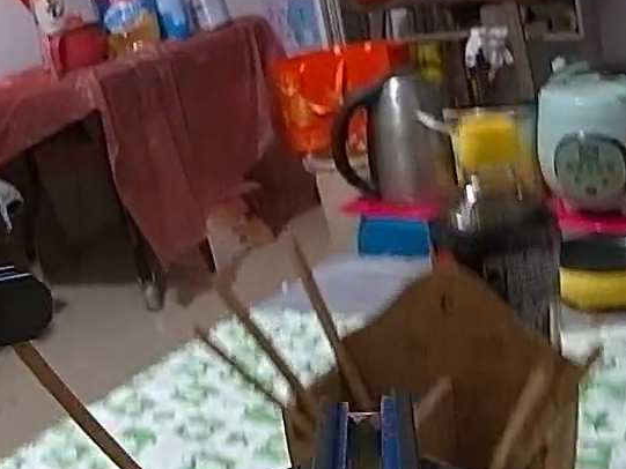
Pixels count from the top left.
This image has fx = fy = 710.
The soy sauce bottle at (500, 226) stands 25.6 centimeters high.
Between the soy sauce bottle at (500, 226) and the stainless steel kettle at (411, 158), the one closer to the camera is the soy sauce bottle.
